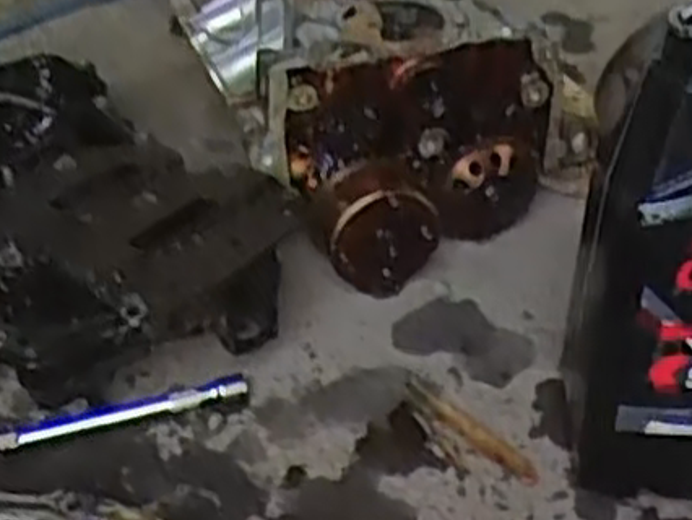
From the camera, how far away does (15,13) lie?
104.3 cm

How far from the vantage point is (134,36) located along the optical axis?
985mm

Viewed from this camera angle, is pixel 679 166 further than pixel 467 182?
No

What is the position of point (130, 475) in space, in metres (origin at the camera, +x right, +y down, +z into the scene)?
(-0.128, 0.128, 0.684)

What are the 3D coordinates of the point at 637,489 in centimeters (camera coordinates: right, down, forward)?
(17.3, 13.6, 66.2)

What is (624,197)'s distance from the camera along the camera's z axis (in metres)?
0.590

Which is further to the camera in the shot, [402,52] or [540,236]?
[540,236]

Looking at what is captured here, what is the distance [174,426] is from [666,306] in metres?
0.313

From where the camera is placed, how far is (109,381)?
0.725 meters

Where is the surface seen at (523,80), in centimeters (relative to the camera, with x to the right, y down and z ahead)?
(13.3, -13.4, 84.2)

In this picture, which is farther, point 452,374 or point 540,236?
point 540,236

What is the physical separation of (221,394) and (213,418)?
0.053ft

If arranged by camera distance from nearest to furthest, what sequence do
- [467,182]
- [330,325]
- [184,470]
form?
[184,470]
[330,325]
[467,182]

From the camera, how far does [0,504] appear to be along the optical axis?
1.765 ft

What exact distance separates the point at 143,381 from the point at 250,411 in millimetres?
73

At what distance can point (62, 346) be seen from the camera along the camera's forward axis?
718mm

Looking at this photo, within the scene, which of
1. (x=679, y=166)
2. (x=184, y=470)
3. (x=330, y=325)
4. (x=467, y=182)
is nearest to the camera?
(x=679, y=166)

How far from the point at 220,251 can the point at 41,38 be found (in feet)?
1.313

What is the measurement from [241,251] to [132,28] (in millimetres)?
315

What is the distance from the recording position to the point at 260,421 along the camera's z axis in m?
0.723

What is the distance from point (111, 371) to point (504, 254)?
341 mm

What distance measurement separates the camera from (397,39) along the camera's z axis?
2.794 feet

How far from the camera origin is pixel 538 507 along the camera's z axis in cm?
67.6
